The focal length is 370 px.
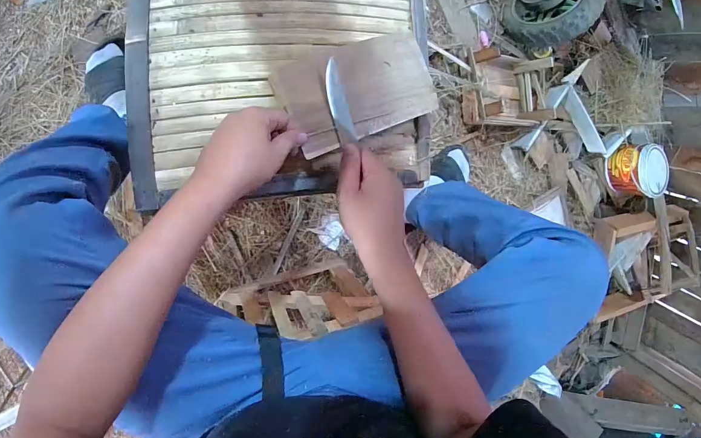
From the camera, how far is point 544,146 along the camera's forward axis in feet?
3.486

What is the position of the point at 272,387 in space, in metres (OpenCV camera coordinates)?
(-0.089, 0.192, 0.389)

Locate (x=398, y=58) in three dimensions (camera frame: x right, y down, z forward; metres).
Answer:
(0.061, -0.202, 0.433)

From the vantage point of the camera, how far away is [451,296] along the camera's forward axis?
516mm

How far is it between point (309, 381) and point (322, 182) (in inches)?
9.61

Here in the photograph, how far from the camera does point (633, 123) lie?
0.936 metres

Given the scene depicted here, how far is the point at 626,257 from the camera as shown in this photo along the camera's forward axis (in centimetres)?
114.0

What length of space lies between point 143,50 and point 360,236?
34.0cm

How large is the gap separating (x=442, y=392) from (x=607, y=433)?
151.9 centimetres

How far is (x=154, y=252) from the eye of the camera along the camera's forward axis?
25.1 cm

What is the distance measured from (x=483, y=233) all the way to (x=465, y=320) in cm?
20.0

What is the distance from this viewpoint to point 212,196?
0.940 feet

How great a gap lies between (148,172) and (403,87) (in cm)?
32.2

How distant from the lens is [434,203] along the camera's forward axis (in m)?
0.762

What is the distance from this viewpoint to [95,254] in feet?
0.940

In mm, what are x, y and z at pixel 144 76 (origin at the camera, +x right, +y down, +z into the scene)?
(-239, -173, 366)

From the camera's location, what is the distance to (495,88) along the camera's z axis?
97.4cm
